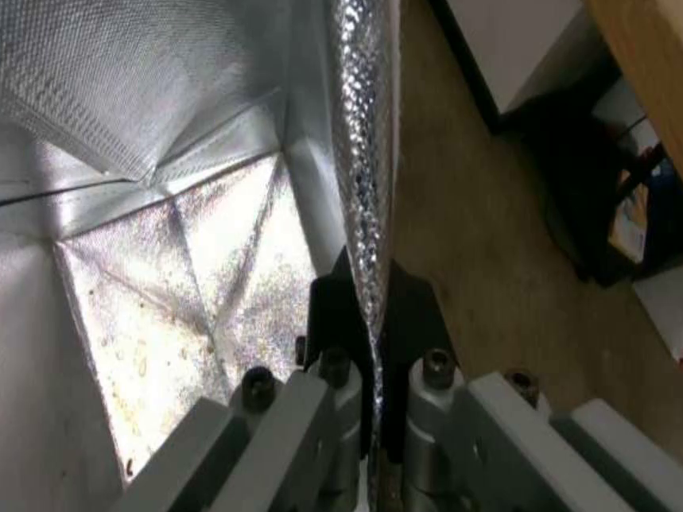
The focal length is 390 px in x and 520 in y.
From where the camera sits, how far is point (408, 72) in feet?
3.550

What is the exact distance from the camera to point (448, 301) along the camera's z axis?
91.9 cm

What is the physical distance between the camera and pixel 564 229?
41.41 inches

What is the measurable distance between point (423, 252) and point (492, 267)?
18.7 cm

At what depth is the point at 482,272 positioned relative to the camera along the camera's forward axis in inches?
37.76

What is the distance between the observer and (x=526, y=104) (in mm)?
1053

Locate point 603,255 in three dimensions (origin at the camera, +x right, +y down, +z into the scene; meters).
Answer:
(0.654, -0.001, 0.970)

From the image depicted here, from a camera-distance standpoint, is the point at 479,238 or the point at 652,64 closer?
the point at 652,64

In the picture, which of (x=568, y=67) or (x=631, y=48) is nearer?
(x=631, y=48)

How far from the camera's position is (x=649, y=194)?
3.378ft

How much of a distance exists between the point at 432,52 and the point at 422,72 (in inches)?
2.76

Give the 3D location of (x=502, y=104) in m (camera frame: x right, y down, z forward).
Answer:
(0.432, -0.306, 1.042)

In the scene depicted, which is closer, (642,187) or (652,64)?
(652,64)

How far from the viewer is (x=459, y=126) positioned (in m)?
1.065

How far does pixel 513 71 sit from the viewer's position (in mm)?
985

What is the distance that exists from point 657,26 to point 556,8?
854mm

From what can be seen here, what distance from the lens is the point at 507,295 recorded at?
96.0 cm

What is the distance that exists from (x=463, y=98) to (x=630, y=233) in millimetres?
497

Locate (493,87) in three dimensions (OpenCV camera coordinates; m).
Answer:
(0.412, -0.345, 1.051)

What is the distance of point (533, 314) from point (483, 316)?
142 mm

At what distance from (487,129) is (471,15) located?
0.782ft
